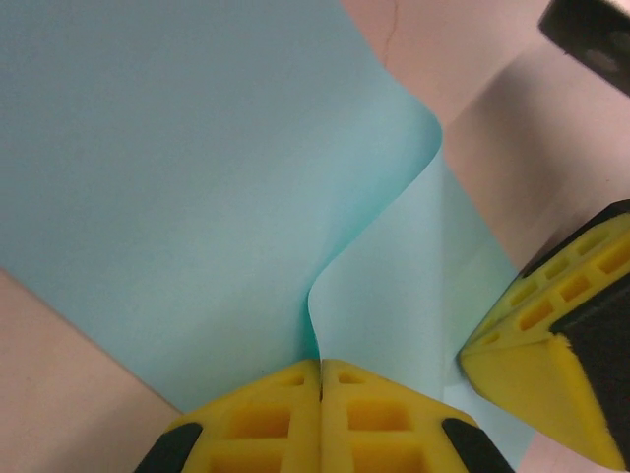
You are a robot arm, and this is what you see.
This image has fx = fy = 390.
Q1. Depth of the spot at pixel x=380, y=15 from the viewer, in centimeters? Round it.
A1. 11cm.

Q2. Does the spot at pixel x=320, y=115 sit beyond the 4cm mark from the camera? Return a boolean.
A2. True

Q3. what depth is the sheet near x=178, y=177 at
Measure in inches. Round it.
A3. 3in.

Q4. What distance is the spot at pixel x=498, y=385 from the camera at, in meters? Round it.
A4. 0.11m.

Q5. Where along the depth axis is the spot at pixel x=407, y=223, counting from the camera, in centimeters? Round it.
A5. 11cm.

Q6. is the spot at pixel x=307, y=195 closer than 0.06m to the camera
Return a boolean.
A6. False

